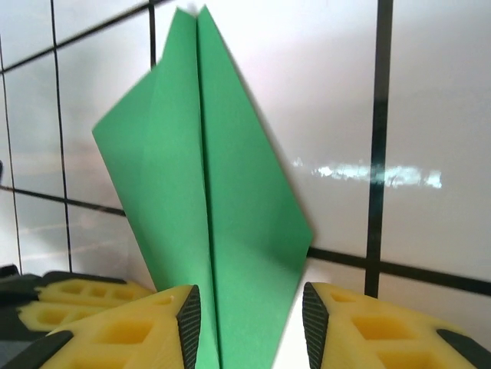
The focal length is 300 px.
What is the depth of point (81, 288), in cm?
14.5
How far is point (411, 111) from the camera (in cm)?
8.1
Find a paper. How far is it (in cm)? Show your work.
Location: (186, 184)
Edges: (148, 73), (276, 351)
Span in the image = √((276 - 148)² + (351 - 73)²) = 306 px
Physical span ≈ 13.0 cm
Distance from the camera = focal length · physical span / span in the image = 300 · 13.0 / 306 = 12.7 cm
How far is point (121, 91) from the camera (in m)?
0.156
